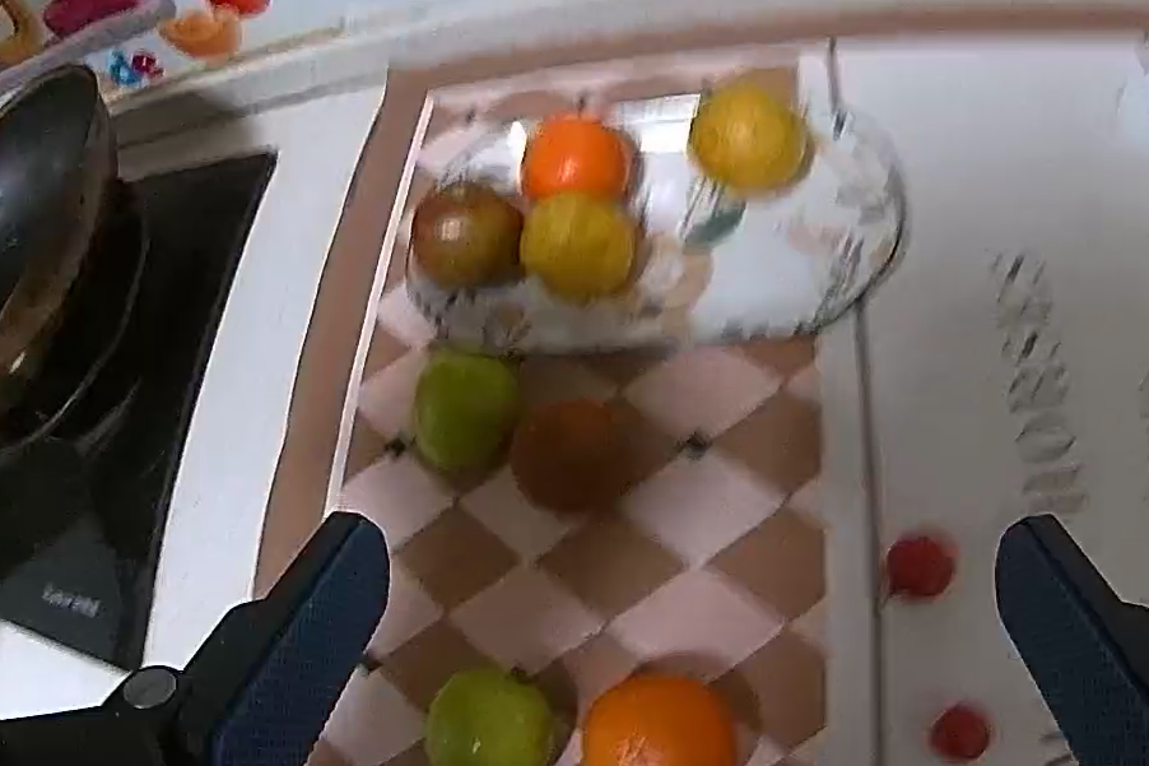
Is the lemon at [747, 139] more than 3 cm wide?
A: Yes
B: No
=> A: Yes
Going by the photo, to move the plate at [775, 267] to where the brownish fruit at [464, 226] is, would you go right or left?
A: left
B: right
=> A: left
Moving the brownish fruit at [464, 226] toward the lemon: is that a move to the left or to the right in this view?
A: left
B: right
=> B: right
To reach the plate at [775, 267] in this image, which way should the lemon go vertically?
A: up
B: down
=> B: down
